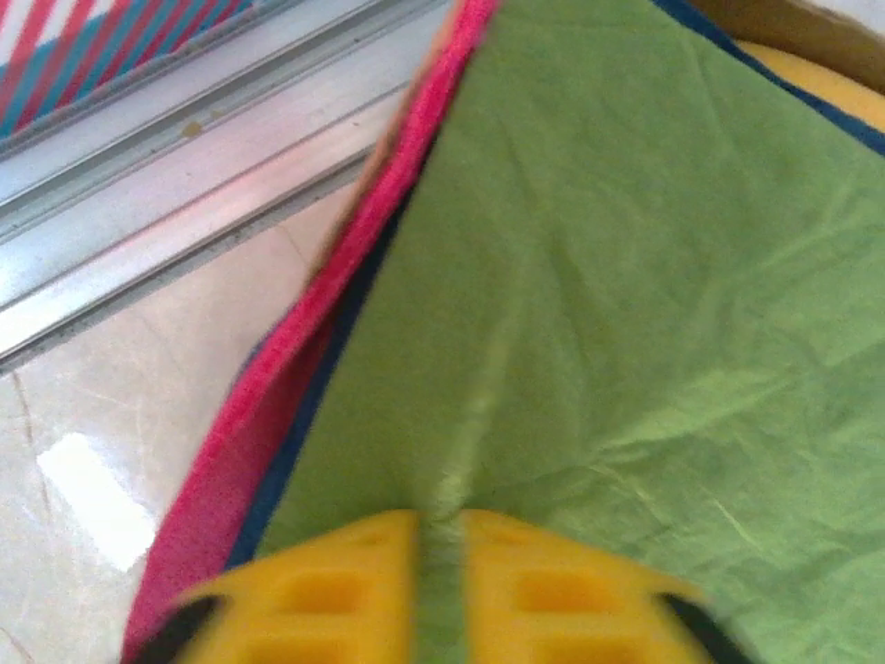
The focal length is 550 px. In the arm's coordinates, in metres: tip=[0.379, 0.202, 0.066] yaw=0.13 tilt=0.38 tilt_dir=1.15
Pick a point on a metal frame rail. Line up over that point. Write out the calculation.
Metal frame rail: pixel (180, 181)
Where the gripper would land: (439, 539)
Offset right in the picture ~ -0.057 m
Offset up in the picture ~ 0.071 m
Picture right, in the arm's axes = (cos(yaw), sin(yaw)) = (cos(0.13), sin(0.13)) = (0.992, 0.130)
Picture up, in the arm's axes = (-sin(yaw), cos(yaw)) = (-0.130, 0.992)
Move = offset right * picture right + offset up * picture up = -0.057 * (0.992, 0.130) + 0.071 * (-0.130, 0.992) = (-0.066, 0.063) m
Goal = tip + move = (0.379, 0.202) + (-0.066, 0.063) = (0.313, 0.265) m
Distance to move = sqrt((-0.066)**2 + 0.063**2) = 0.091 m
Lined up to begin with (within 0.02 m)? 0.091 >= 0.02, so no
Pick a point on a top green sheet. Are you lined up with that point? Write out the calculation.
Top green sheet: pixel (622, 277)
Where the gripper would land: (439, 539)
Offset right in the picture ~ 0.023 m
Offset up in the picture ~ 0.044 m
Picture right, in the arm's axes = (cos(yaw), sin(yaw)) = (cos(0.13), sin(0.13)) = (0.992, 0.130)
Picture up, in the arm's axes = (-sin(yaw), cos(yaw)) = (-0.130, 0.992)
Move = offset right * picture right + offset up * picture up = 0.023 * (0.992, 0.130) + 0.044 * (-0.130, 0.992) = (0.017, 0.047) m
Goal = tip + move = (0.379, 0.202) + (0.017, 0.047) = (0.396, 0.249) m
Distance to move = sqrt(0.017**2 + 0.047**2) = 0.050 m
Lined up (within 0.02 m)? 0.050 >= 0.02, so no
